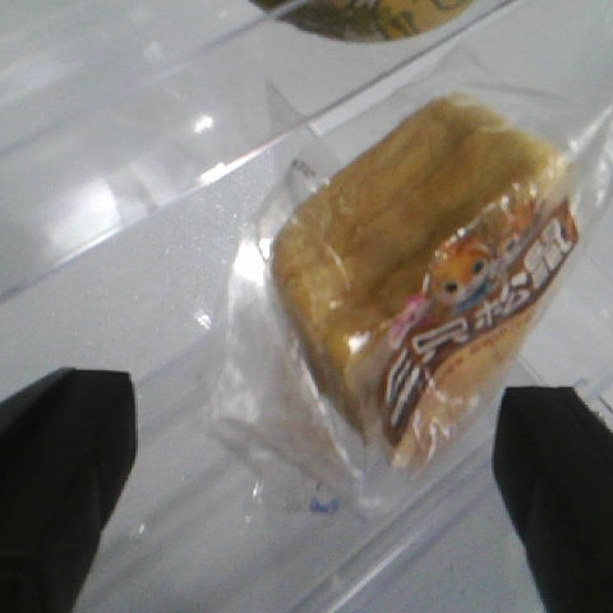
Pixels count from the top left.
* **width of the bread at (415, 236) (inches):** 2.7
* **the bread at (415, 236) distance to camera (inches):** 5.1
